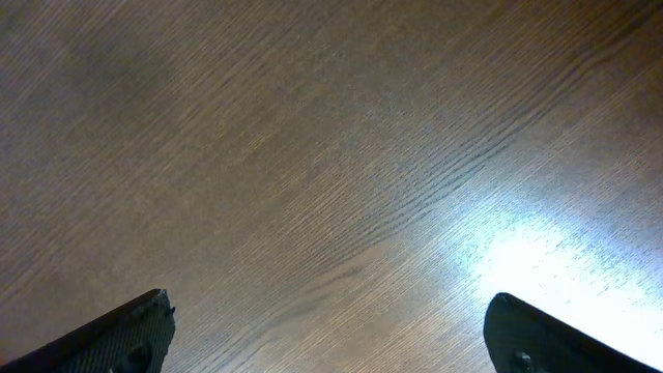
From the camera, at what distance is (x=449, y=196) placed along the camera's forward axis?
28.3 centimetres

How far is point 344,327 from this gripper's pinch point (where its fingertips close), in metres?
0.224

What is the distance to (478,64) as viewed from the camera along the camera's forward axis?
0.872 feet

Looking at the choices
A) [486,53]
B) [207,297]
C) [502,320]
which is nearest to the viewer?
[502,320]

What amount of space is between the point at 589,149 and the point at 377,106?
187 mm

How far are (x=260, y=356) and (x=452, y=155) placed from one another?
0.242m

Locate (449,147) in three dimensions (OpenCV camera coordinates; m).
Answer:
(0.099, -0.031, 0.276)

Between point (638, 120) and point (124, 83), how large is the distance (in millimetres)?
418

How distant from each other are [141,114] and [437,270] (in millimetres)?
275

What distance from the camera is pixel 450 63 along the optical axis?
26.5 cm

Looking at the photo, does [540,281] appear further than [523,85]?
Yes

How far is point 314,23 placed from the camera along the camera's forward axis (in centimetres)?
25.4

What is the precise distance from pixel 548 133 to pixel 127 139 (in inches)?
13.41

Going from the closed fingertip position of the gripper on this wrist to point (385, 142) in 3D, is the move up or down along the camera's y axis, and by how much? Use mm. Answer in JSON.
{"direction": "up", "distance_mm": 69}

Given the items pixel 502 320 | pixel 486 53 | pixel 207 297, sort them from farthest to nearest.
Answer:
pixel 207 297, pixel 486 53, pixel 502 320

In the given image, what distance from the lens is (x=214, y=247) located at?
279mm

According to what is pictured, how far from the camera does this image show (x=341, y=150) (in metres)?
0.271

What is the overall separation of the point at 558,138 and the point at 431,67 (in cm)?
12.5

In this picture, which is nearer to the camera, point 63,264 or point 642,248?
point 63,264

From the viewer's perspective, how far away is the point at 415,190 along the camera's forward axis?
11.03 inches

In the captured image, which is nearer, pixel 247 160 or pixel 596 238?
pixel 247 160

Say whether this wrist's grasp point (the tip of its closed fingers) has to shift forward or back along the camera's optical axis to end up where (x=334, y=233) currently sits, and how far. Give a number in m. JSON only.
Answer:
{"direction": "forward", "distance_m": 0.188}

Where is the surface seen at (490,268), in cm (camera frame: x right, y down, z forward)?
(14.3, 7.4, 29.6)

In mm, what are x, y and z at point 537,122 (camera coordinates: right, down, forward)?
(173, -52, 276)

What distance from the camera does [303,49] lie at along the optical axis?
0.257 meters

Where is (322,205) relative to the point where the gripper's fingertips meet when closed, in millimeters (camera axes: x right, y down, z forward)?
(-5, -18, 183)

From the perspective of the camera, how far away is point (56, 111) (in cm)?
25.4
